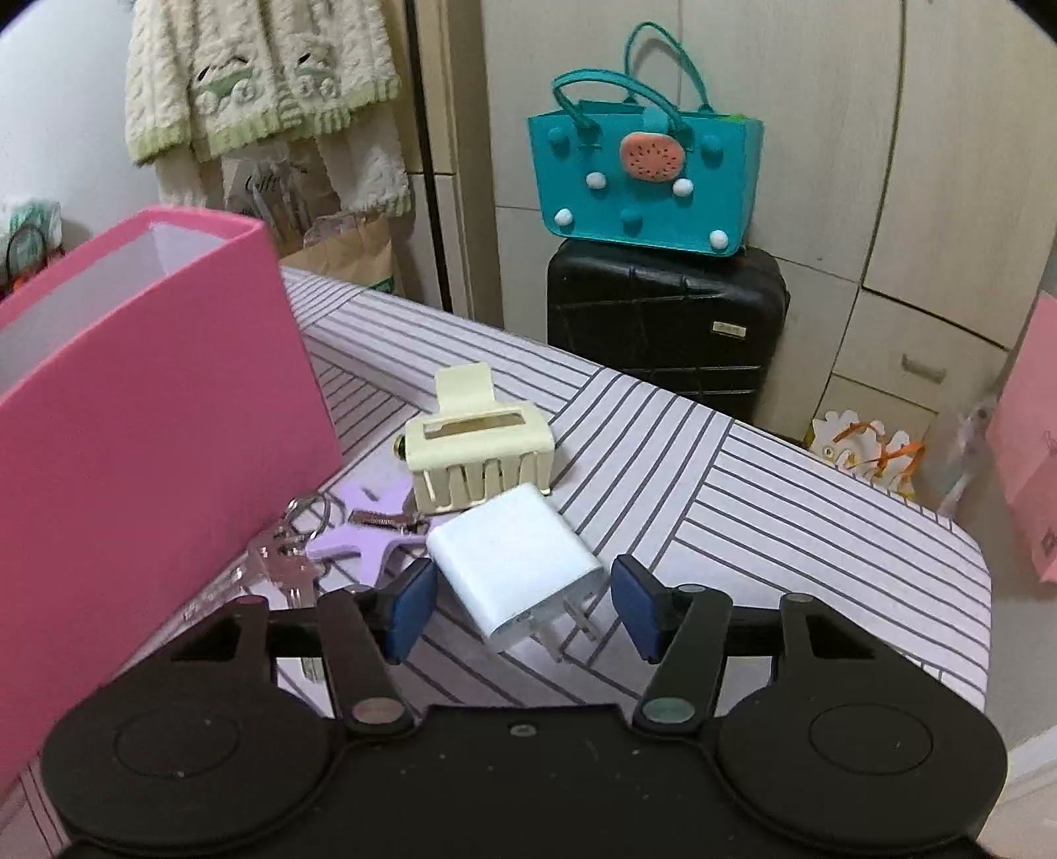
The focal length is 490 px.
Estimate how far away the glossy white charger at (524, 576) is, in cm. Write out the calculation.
True span ~ 4.3 cm
Edges: (467, 613), (581, 540)
Apparent span = sqrt((581 - 467)**2 + (613 - 540)**2) = 135 px
Distance = focal length * true span / apparent span = 490 * 4.3 / 135 = 15.6 cm
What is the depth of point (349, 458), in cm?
21.4
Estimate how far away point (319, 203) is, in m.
1.196
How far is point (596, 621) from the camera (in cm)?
15.8
